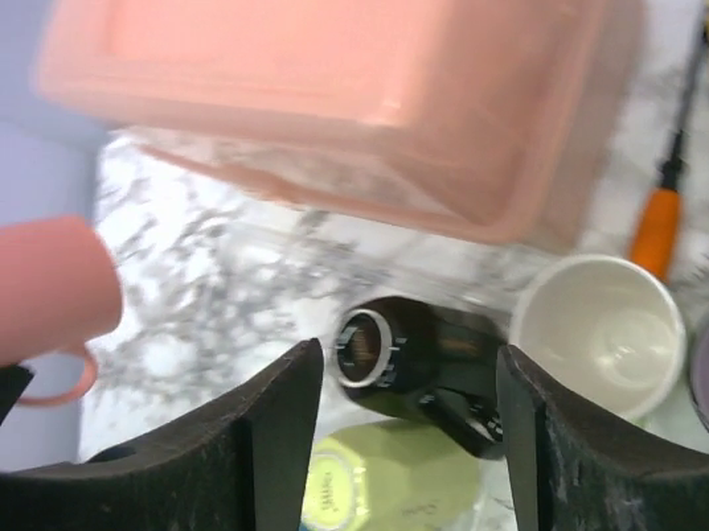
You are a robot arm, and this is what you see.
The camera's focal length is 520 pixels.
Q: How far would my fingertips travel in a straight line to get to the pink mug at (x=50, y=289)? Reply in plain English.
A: Roughly 0.249 m.
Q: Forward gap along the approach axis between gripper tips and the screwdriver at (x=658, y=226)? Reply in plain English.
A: 0.148 m.
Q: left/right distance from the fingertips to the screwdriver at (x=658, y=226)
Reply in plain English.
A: It comes to 0.146 m to the right.
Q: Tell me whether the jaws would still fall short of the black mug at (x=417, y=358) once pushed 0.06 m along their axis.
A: Yes
